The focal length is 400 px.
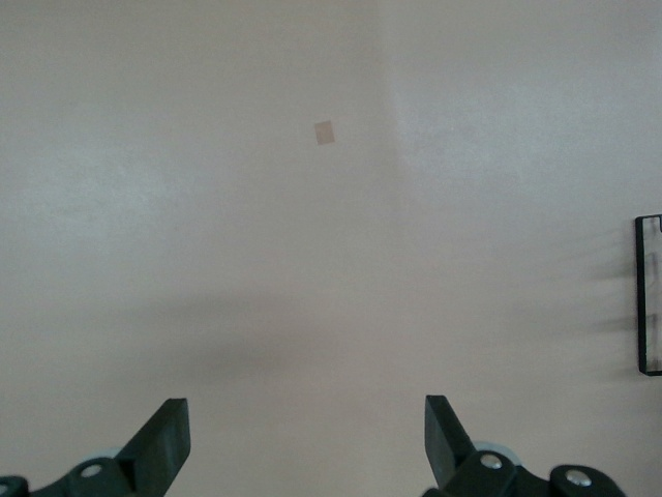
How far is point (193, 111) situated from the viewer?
55.8 cm

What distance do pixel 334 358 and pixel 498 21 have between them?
20.32 inches

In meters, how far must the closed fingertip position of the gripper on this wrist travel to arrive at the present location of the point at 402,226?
0.425

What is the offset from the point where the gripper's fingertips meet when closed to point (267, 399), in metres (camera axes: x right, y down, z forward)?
(-0.089, 0.155, 0.431)

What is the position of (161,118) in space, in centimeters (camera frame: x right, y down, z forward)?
(-24.3, -18.9, 56.1)

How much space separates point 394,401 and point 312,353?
13.9cm

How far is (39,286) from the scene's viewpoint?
0.592 m

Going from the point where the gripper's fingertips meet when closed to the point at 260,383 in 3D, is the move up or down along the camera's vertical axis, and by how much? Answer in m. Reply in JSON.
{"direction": "down", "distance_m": 0.131}

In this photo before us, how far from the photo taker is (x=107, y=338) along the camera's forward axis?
23.46 inches

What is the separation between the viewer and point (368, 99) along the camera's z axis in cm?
54.9

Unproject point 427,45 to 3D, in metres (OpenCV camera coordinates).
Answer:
(0.126, -0.281, 0.539)

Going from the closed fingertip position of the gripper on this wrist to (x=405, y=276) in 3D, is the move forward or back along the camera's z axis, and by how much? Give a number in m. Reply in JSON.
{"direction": "forward", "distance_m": 0.406}

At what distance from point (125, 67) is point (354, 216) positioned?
0.382m

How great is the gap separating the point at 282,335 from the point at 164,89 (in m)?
0.386

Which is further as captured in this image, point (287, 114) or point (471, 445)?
point (287, 114)

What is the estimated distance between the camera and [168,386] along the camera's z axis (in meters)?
0.599

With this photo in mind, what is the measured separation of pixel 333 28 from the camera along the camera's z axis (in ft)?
1.775

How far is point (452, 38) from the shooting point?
1.760ft

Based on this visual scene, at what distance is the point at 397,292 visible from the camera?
22.54 inches

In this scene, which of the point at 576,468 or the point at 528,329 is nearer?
the point at 576,468

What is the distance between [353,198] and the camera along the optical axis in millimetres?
562

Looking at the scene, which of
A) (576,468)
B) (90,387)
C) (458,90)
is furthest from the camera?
(90,387)

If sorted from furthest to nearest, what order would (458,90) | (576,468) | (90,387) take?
(90,387) → (458,90) → (576,468)

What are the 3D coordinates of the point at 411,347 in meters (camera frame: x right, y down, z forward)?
(0.111, 0.136, 0.580)

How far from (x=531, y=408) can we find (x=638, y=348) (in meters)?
0.173

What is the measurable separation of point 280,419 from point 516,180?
484mm

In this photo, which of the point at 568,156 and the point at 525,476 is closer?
the point at 525,476
